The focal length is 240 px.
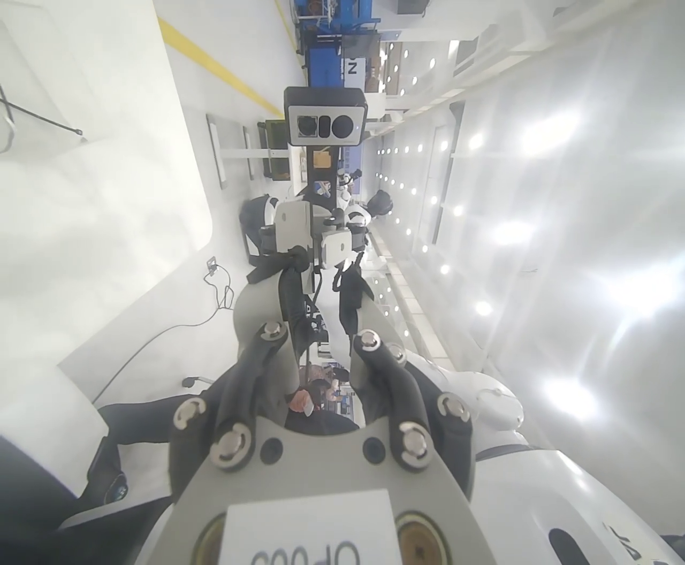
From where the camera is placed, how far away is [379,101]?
5.551m

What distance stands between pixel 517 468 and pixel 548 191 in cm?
475.0

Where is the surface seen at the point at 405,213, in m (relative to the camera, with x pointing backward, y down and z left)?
(-6.684, -1.892, -2.141)

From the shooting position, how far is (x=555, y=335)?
357.4 cm

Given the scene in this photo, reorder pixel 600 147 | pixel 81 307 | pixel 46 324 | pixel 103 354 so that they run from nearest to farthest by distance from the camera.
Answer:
pixel 46 324
pixel 81 307
pixel 103 354
pixel 600 147

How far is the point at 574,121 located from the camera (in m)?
3.347

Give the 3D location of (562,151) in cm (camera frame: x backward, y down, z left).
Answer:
(-346.3, -187.8, -337.3)

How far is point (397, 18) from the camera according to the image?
13.762ft

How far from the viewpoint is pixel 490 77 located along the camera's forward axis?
4285 mm

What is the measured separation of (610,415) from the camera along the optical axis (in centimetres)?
304.7

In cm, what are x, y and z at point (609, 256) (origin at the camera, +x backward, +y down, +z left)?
(-300.3, -31.1, -351.8)

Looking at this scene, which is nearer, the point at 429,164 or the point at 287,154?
the point at 287,154

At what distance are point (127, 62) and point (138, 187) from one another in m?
0.162

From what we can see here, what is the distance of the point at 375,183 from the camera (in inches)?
256.14

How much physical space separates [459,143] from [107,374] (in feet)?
20.699

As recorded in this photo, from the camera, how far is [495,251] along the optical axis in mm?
4375

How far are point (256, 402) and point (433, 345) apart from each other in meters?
6.254

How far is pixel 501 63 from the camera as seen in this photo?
398.4cm

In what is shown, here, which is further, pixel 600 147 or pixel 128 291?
pixel 600 147

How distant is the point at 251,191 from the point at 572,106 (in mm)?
4600

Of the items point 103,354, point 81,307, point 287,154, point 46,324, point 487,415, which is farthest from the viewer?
point 287,154

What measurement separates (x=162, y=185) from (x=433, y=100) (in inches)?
261.71

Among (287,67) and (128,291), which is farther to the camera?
(287,67)
